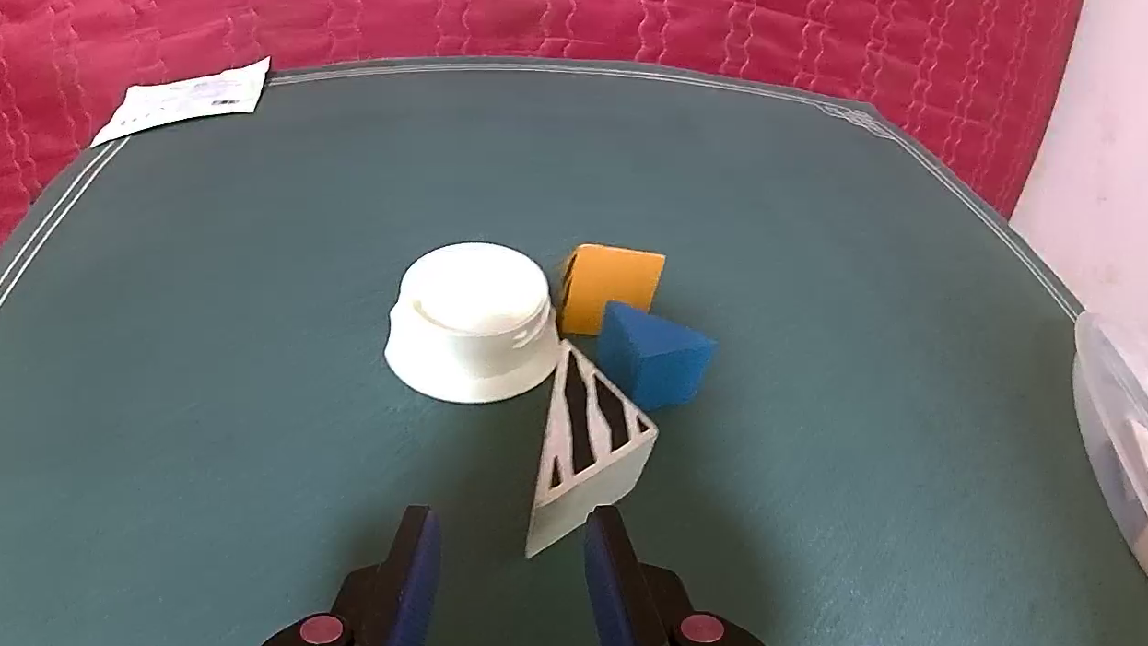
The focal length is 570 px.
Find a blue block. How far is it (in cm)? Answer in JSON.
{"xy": [659, 359], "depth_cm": 16.9}
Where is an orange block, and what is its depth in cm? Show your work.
Pixel: (597, 272)
Edges: (563, 286), (652, 299)
Size in pixels = √((652 − 563)² + (299 − 286)²) = 90 px
Actual size ≈ 3.1 cm
Depth = focal length × actual size ÷ size in pixels = 570 × 3.1 ÷ 90 = 19.6 cm
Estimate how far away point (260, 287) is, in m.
0.223
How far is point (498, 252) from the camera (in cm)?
20.3
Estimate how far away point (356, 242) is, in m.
0.248
